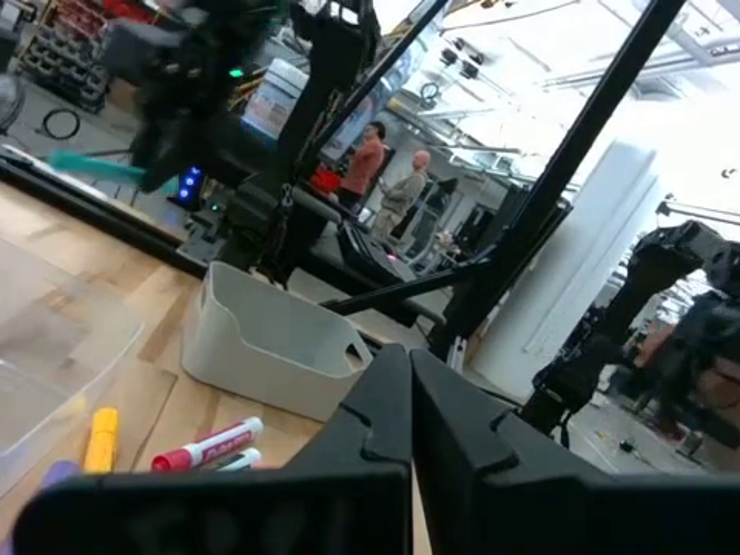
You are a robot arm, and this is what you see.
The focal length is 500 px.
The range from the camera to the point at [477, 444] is 7 cm.
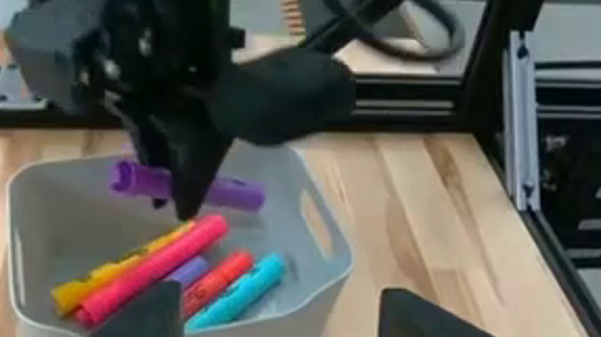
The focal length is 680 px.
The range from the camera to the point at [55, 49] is 27 cm.
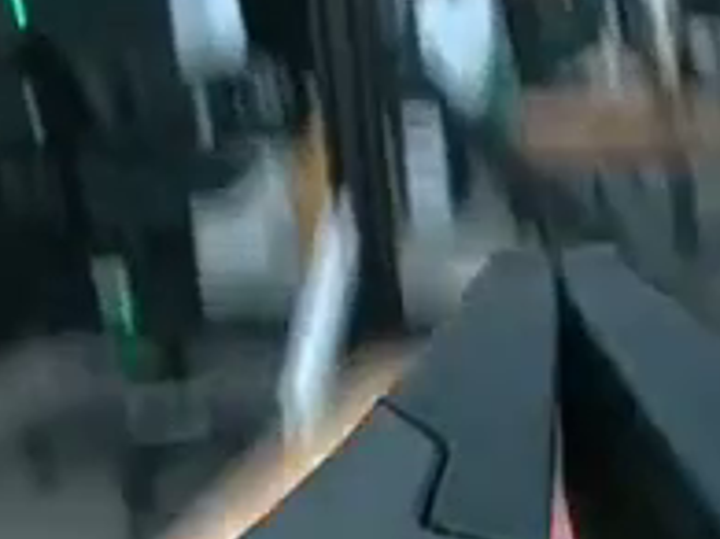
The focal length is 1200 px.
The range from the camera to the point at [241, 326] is 92 cm.
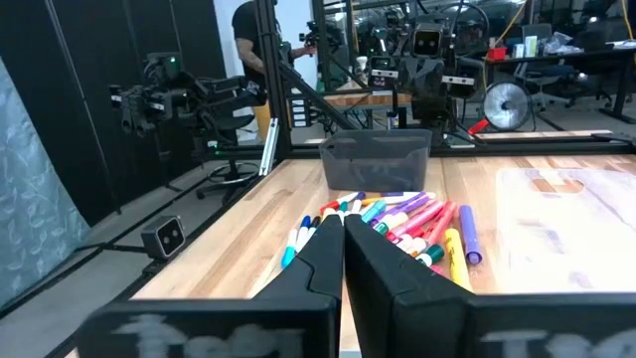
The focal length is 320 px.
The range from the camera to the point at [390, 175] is 56 cm.
